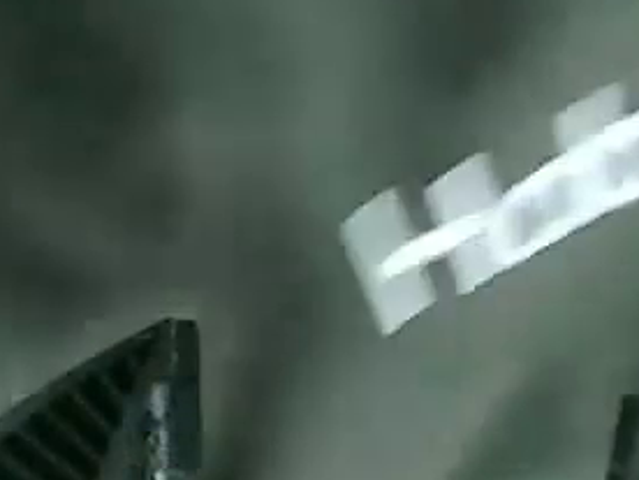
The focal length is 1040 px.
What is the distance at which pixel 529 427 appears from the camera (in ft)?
0.586

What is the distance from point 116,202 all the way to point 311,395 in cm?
4.5

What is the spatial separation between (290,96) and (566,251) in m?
0.053

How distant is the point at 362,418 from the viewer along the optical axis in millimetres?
172

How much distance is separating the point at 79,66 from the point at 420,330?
68 millimetres

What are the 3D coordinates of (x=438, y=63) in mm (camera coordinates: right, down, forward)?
(18, -27, 160)

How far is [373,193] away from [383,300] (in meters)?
0.017

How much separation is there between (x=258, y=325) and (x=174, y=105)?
0.122 feet

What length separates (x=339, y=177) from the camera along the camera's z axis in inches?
6.43

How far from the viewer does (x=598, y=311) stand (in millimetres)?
179

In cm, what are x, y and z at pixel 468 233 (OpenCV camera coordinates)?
(2.4, -0.1, 17.1)

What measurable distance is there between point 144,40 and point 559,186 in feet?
0.230

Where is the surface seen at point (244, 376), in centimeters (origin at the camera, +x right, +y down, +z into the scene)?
(-1.2, 2.2, 16.7)

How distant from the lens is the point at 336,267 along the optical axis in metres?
0.165

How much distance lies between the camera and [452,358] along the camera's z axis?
0.173 m

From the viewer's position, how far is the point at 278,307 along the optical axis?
164 mm

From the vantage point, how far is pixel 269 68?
0.156 m

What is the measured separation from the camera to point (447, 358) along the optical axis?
0.173 metres
